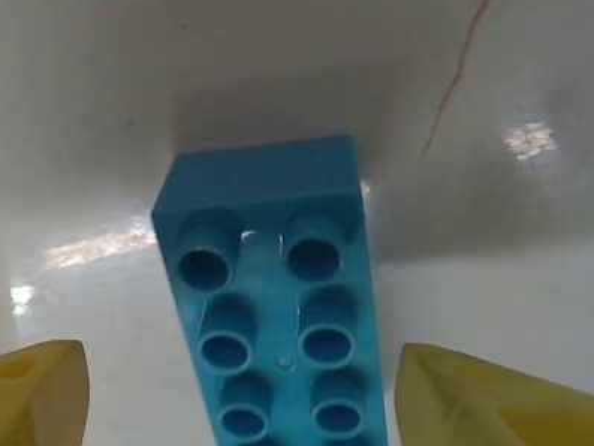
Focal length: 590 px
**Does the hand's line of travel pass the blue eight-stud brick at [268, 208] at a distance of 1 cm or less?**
no

